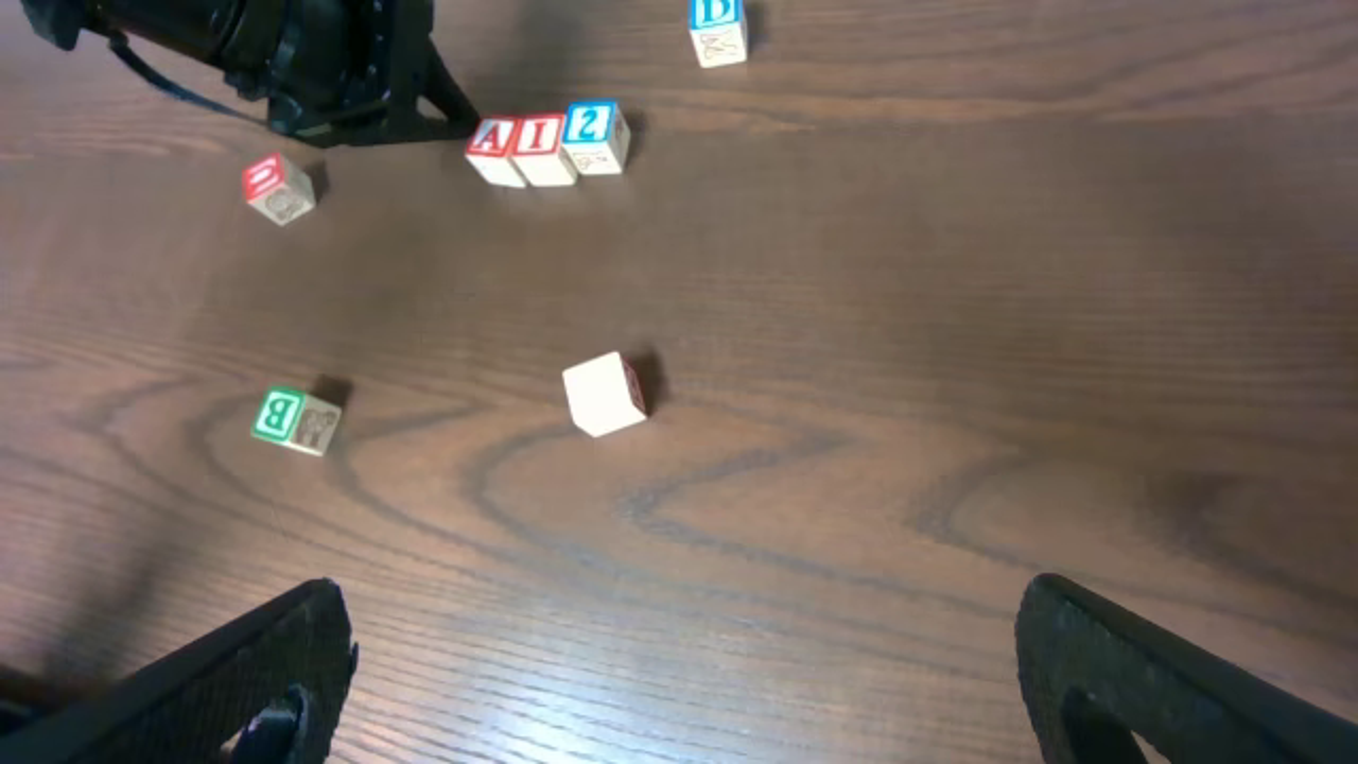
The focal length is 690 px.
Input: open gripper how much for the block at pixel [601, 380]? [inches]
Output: The block at pixel [601, 380]: about 1.4in.
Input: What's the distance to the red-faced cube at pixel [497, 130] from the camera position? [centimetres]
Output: I'd estimate 41.5cm.
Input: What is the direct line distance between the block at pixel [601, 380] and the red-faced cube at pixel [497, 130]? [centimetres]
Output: Roughly 18.3cm in a straight line.
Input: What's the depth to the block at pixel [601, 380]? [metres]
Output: Its depth is about 0.341m.
